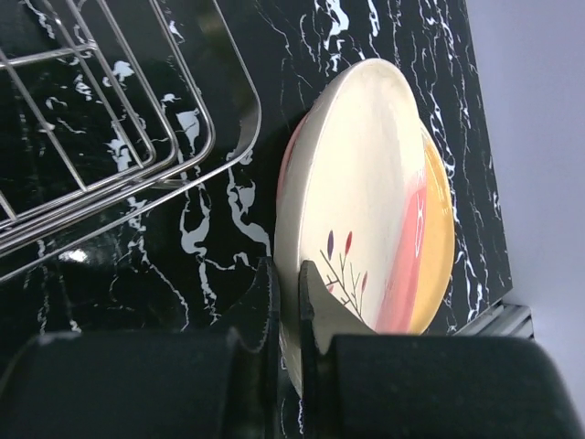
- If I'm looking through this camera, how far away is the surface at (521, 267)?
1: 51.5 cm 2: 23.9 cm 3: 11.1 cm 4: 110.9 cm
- 1
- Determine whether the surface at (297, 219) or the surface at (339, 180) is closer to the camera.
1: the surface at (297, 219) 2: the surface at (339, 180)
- 1
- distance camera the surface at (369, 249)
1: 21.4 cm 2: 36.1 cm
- 1
